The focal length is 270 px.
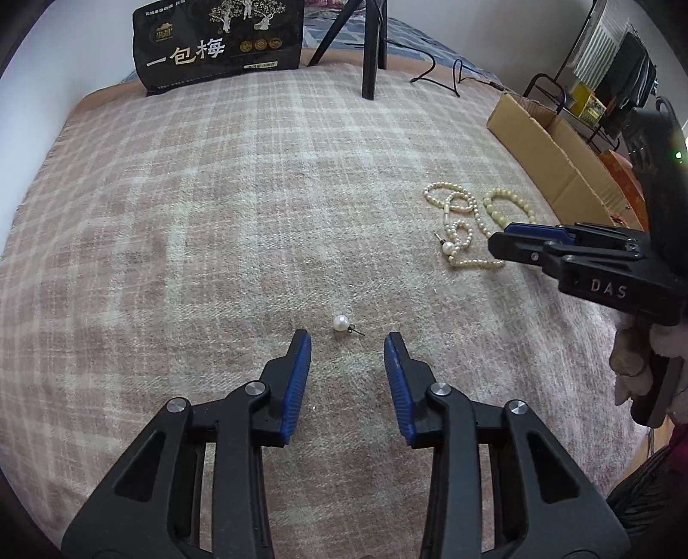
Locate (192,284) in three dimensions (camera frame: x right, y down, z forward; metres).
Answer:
(-0.087, 0.007, 0.134)

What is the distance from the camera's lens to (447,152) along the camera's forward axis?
0.232m

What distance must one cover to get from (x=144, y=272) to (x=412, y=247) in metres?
0.173

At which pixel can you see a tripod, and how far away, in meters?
[370, 65], 0.250 meters

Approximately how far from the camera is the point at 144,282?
5.01 inches

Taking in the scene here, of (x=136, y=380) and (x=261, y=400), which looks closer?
(x=261, y=400)

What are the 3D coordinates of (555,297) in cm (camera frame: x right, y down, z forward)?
(17.8, 2.2, 17.2)

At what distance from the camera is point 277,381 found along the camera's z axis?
84 millimetres

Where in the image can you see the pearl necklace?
(456, 202)

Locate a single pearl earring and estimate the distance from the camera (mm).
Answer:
[341, 321], 138 mm

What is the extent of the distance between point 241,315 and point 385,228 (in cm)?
10.5

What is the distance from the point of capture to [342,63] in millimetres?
317

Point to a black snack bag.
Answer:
(219, 43)

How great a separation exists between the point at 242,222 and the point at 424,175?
5.88 inches

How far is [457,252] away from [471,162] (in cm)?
12.7

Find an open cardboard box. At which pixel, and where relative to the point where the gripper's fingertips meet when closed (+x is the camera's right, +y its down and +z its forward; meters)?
[551, 142], offset (0.224, -0.175, 0.066)

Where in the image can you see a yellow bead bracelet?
(495, 209)

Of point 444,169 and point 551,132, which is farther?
point 551,132

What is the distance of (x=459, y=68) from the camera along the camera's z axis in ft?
1.602

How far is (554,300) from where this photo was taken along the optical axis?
6.73 inches

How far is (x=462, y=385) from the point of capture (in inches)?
5.20

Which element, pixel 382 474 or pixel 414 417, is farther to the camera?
pixel 382 474

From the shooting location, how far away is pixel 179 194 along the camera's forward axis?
0.160 meters
